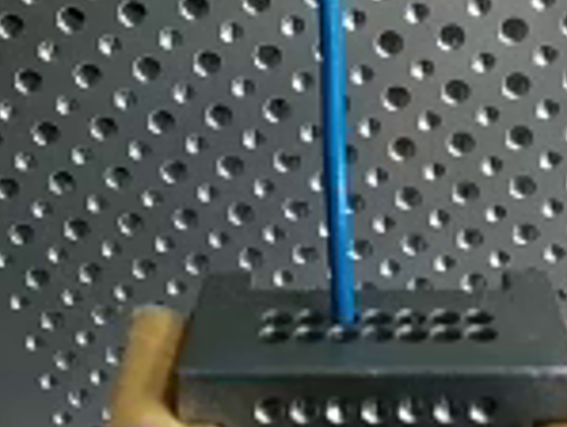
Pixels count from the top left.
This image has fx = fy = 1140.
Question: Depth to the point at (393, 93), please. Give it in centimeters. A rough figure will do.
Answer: 38 centimeters.

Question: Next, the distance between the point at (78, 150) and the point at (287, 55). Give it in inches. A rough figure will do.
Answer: 3 inches.

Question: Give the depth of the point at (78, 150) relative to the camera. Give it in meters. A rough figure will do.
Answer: 0.40 meters.

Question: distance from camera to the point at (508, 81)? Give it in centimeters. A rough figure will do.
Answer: 37 centimeters.

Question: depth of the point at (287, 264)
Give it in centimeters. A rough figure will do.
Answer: 42 centimeters.

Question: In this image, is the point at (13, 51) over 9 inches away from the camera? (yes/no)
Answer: Yes.

